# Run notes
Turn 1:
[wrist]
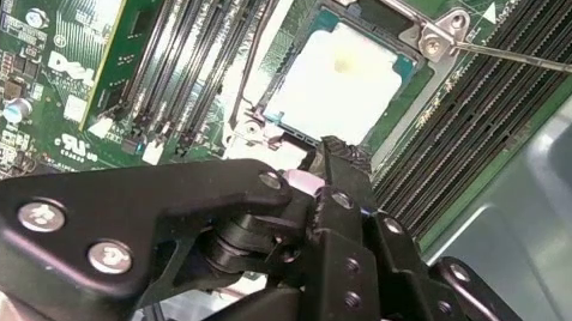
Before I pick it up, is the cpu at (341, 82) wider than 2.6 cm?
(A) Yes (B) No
(A) Yes
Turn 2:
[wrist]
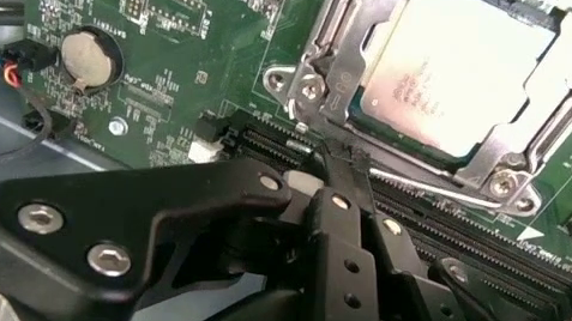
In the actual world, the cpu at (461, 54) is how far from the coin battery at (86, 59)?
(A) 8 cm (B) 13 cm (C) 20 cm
(B) 13 cm
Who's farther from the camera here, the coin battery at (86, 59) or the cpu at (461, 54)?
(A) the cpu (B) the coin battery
(B) the coin battery
